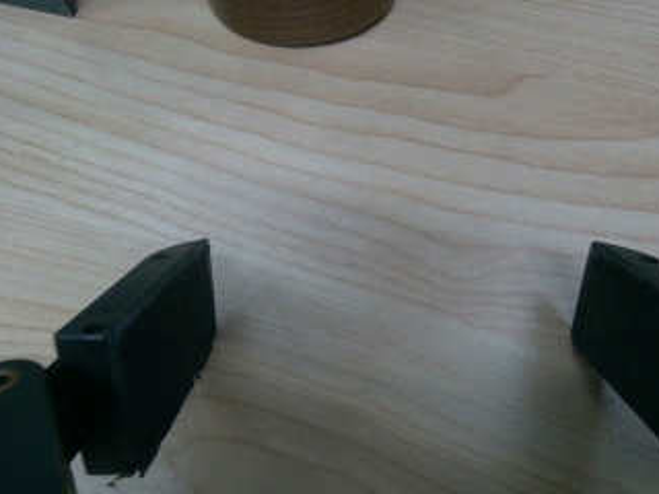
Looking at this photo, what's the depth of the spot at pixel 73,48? approximately 5.9 inches
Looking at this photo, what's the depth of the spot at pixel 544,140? approximately 4.9 inches
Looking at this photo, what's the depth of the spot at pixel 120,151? approximately 5.1 inches
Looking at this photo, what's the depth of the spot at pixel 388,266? approximately 4.3 inches
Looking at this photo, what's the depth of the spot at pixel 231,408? approximately 3.8 inches
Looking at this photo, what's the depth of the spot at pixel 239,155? approximately 5.0 inches
